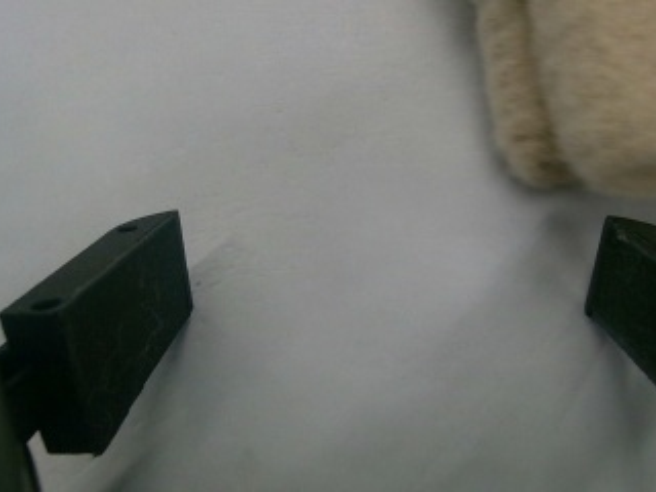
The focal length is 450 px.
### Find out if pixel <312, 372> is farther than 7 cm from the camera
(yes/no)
Yes.

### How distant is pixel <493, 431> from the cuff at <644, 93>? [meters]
Roughly 0.073 m.

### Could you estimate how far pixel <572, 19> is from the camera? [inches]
3.5 in from the camera.

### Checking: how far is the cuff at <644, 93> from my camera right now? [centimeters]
Its depth is about 8.0 cm.

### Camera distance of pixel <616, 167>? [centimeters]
I'd estimate 8.2 cm.

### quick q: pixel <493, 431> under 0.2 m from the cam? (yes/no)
Yes.

